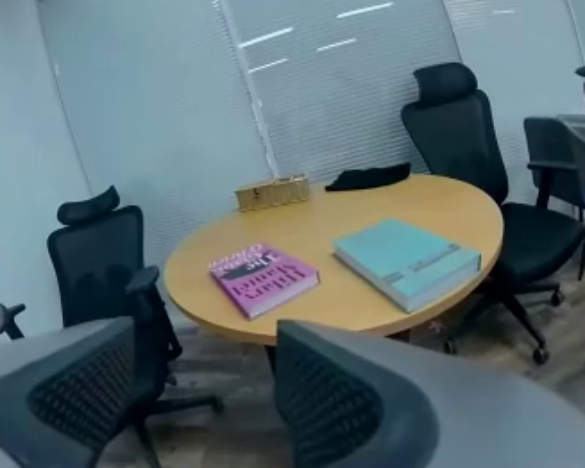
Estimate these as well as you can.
**Question:** How long would a straight line from point (190, 93) to point (297, 111) be?
(a) 1.025 m
(b) 0.523 m
**Answer:** (b) 0.523 m

**Question:** From the camera's point of view, which is nearer: point (333, 108) or point (396, 204)?
(a) point (333, 108)
(b) point (396, 204)
**Answer:** (b) point (396, 204)

**Question:** What is the Euclidean distance between point (99, 263) and point (131, 256)?
(a) 0.099 m
(b) 0.160 m
(c) 0.061 m
**Answer:** (b) 0.160 m

**Question:** What's the straight distance from point (333, 108) over to point (396, 204)?
(a) 0.618 m
(b) 0.414 m
**Answer:** (a) 0.618 m

**Question:** Estimate the distance from the camera to point (131, 256).
(a) 3.536 m
(b) 1.570 m
(c) 2.356 m
(d) 1.046 m
**Answer:** (d) 1.046 m

**Question:** What's the distance from my viewpoint to point (74, 54)?
(a) 0.930 m
(b) 0.313 m
(c) 0.540 m
**Answer:** (a) 0.930 m

